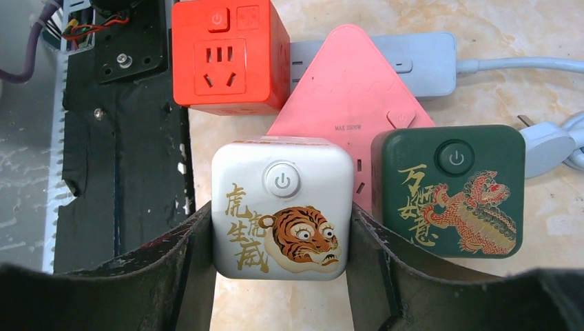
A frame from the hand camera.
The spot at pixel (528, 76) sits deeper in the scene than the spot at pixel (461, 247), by 0.096 m.
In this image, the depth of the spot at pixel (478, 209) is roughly 0.121 m.
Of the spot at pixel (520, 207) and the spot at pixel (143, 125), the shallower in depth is the spot at pixel (520, 207).
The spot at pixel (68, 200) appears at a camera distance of 0.249 m.
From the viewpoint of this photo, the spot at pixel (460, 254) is 0.124 m away.
